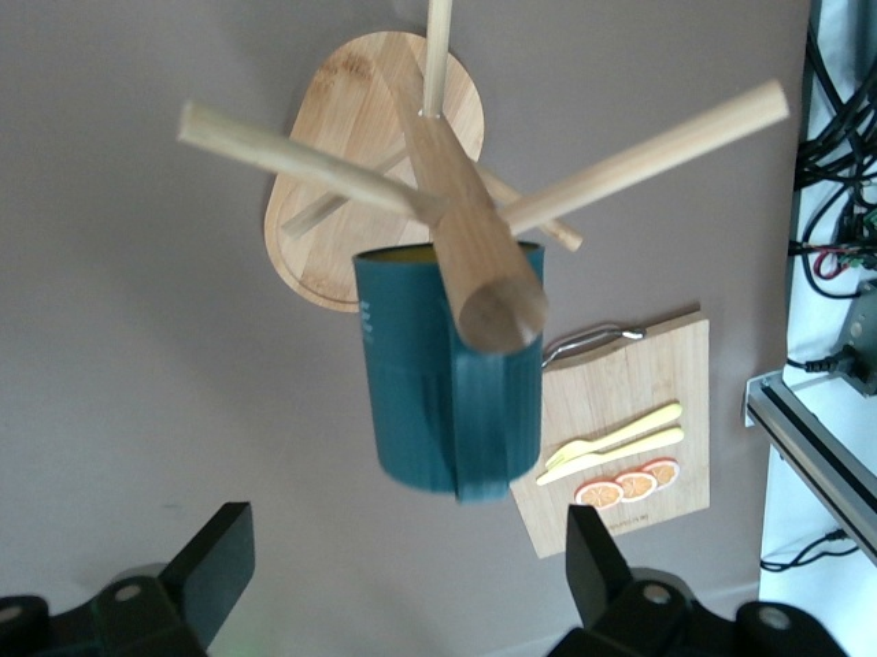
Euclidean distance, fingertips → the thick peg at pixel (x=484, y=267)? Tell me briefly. My estimate: 87 millimeters.
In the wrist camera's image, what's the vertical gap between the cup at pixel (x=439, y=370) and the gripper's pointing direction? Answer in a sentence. That's 46 millimeters up, gripper frame.
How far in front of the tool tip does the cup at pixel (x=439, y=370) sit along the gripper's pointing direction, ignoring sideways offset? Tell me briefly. 34 millimeters ahead.
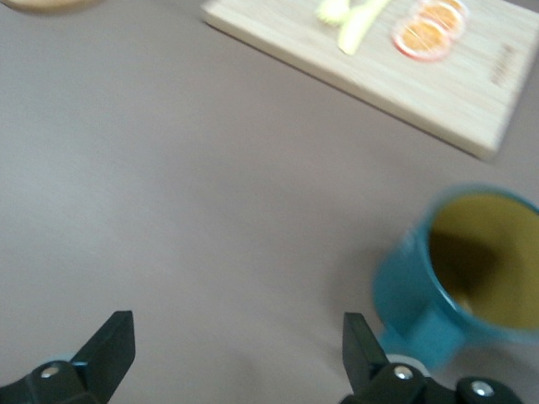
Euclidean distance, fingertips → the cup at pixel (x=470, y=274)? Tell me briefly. My estimate: 185 millimeters.
